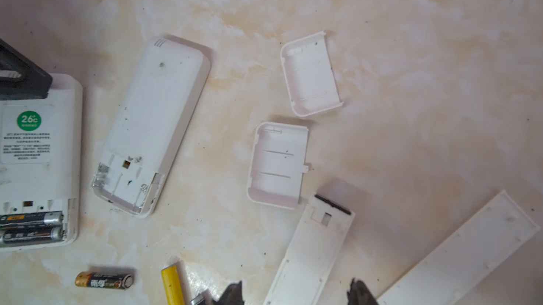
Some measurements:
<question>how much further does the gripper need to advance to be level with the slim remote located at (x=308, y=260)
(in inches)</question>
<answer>The slim remote located at (x=308, y=260): 1.8 in.</answer>
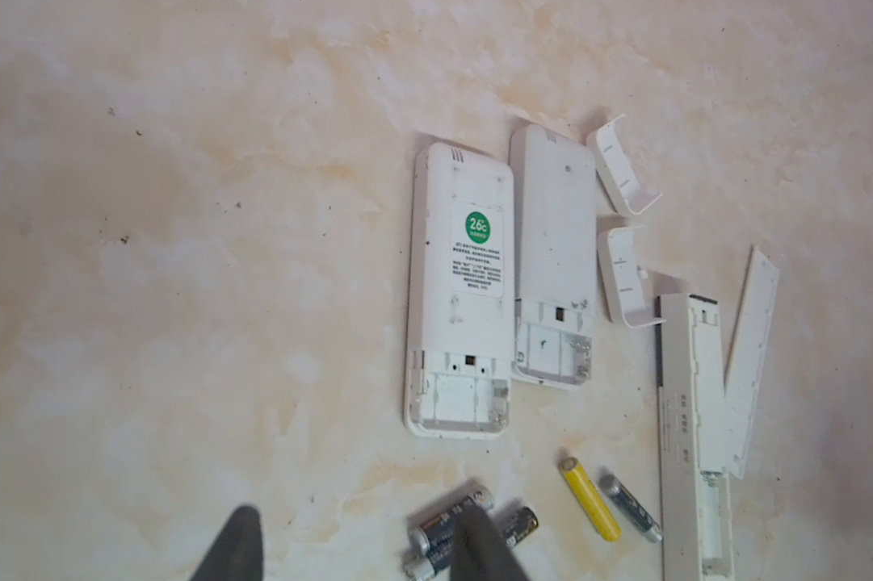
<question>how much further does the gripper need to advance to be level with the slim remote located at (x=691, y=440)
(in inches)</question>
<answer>The slim remote located at (x=691, y=440): 6.1 in.</answer>
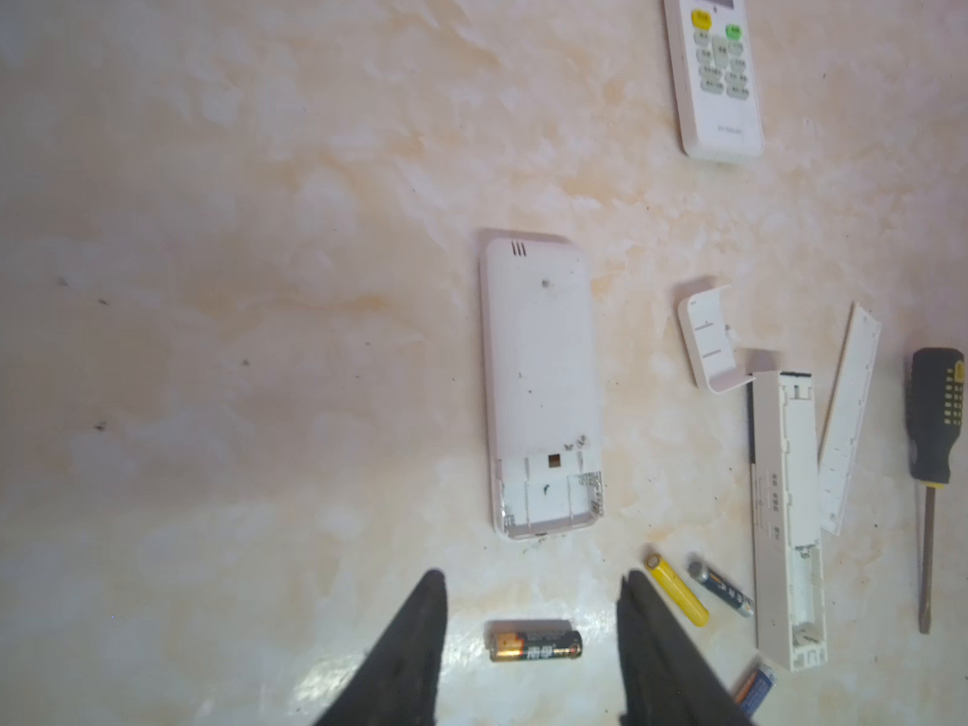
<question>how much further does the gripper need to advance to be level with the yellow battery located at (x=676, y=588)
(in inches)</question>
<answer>The yellow battery located at (x=676, y=588): 3.0 in.</answer>
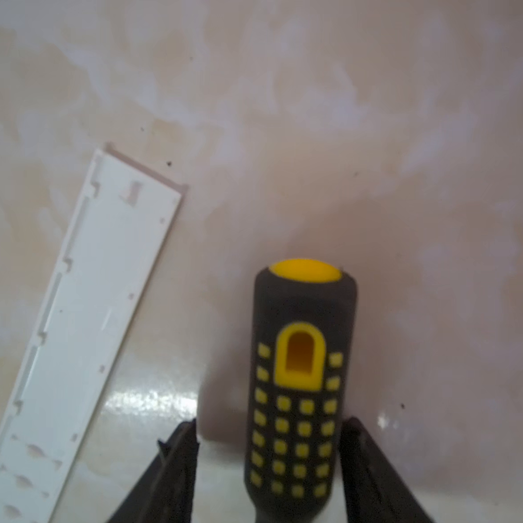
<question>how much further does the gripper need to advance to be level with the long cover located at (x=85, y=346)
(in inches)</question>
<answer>The long cover located at (x=85, y=346): 0.7 in.</answer>
